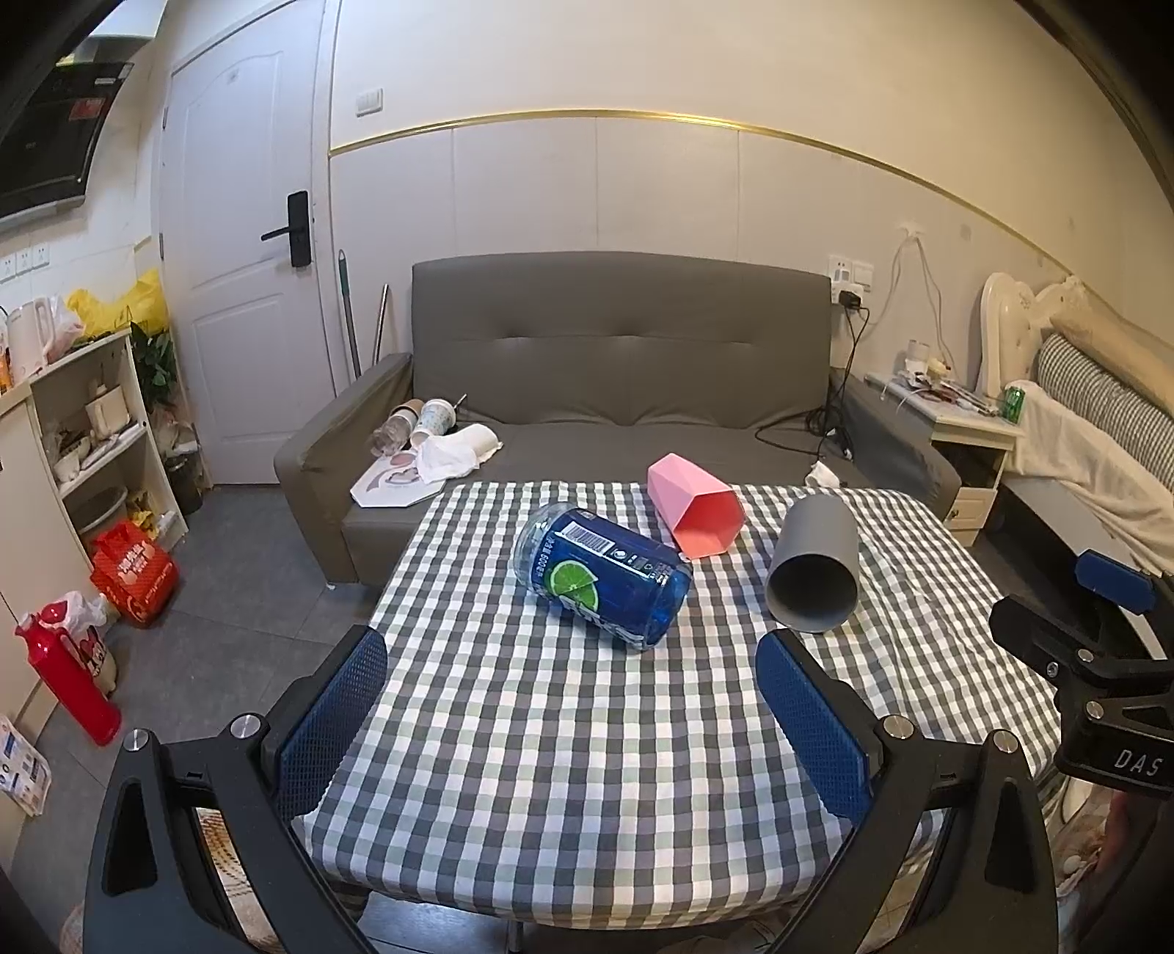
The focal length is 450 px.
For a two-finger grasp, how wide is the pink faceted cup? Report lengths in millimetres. Approximately 61 mm
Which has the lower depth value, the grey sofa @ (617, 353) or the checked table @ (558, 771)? The checked table
